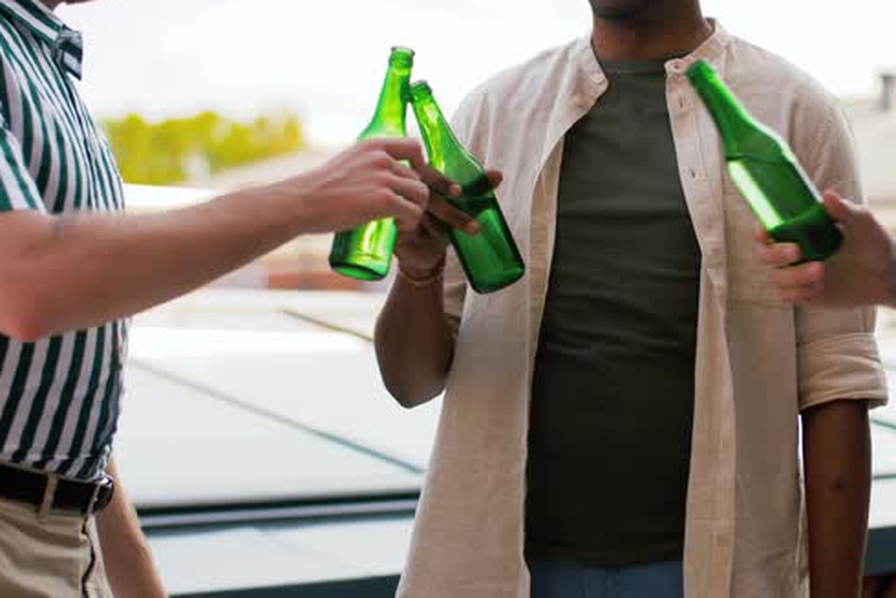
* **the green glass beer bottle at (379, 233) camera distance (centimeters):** 208.3
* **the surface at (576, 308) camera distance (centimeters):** 215.6
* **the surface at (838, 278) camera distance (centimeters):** 195.7
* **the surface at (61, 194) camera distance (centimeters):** 178.3
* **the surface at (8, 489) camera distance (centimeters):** 179.8
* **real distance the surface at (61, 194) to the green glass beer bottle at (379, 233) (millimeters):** 390
